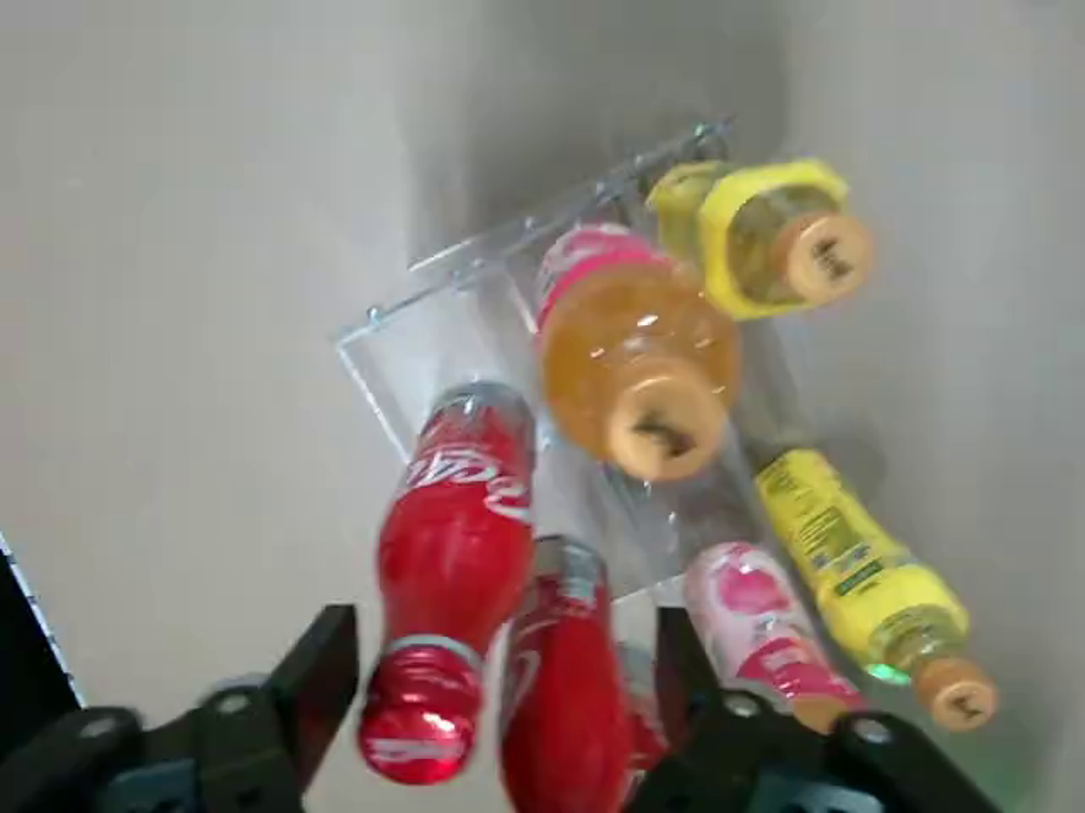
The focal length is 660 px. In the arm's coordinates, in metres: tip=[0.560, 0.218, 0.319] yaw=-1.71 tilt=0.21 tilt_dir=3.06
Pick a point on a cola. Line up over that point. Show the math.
Cola: pixel (455, 576)
Where the gripper would land: (520, 508)
Gap right in the image ≈ -0.017 m
Gap up in the image ≈ -0.004 m
Image right, in the arm's axes = (cos(yaw), sin(yaw)) = (cos(-1.71), sin(-1.71)) = (-0.139, -0.990)
Image up, in the arm's axes = (-sin(yaw), cos(yaw)) = (0.990, -0.139)
Move = gap right × image right + gap up × image up = -0.017 × (-0.139, -0.990) + (-0.004) × (0.990, -0.139) = (-0.002, 0.017) m
New position = tip + move = (0.560, 0.218) + (-0.002, 0.017) = (0.558, 0.235) m
Distance to move = √((-0.002)² + 0.017²) = 0.017 m
Lined up before moving (within 0.02 m)? 0.017 < 0.02, so yes
